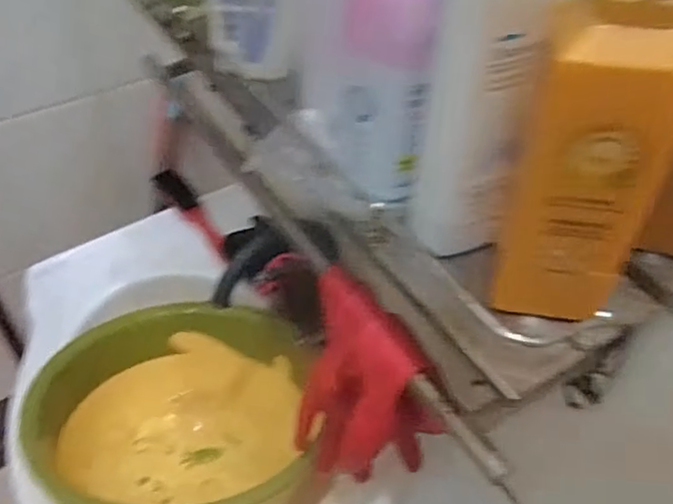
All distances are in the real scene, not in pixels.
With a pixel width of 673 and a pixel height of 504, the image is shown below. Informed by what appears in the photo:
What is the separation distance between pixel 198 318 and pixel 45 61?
20.82 inches

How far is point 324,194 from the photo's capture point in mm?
434

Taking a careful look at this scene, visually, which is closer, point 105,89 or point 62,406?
point 62,406

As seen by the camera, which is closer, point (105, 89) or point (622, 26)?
point (622, 26)

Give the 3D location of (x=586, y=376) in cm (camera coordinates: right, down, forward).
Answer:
(19.4, 9.7, 49.5)

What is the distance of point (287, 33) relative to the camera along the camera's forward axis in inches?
20.25

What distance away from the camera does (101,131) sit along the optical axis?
1119 millimetres

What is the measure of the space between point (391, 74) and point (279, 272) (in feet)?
1.474

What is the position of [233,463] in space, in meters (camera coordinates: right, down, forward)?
(-0.125, 0.255, 0.764)

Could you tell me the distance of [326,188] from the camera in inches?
17.06

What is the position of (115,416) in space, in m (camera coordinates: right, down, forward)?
(-0.279, 0.208, 0.799)

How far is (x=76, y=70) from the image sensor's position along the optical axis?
1.045m

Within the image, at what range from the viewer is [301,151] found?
45.9cm

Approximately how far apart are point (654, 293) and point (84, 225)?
3.484ft

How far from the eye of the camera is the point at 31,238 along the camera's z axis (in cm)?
119.0

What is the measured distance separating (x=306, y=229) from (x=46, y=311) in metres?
0.461

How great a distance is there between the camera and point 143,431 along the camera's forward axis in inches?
30.92

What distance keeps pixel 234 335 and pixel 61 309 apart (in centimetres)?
22.9

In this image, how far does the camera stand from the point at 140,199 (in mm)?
1196

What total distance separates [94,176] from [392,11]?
3.081 feet

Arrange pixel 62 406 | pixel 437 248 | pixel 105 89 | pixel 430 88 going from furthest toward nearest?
pixel 105 89 → pixel 62 406 → pixel 437 248 → pixel 430 88

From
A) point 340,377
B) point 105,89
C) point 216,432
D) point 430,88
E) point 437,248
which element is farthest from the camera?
point 105,89

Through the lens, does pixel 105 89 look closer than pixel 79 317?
No
